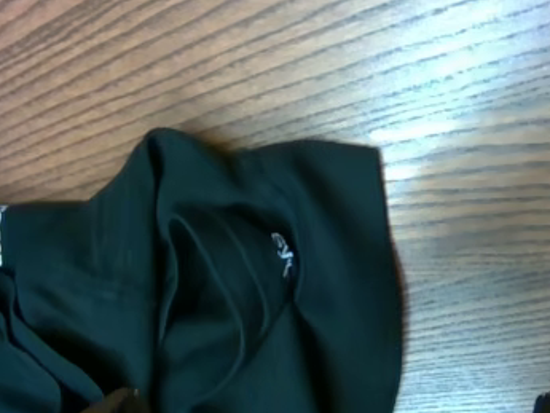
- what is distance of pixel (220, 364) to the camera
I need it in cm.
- 25.6 cm.
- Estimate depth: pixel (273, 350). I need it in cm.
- 24.3 cm.
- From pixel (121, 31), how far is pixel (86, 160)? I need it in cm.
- 7.3 cm.
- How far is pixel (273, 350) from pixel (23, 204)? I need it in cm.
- 17.4 cm.
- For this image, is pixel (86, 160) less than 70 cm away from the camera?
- Yes.
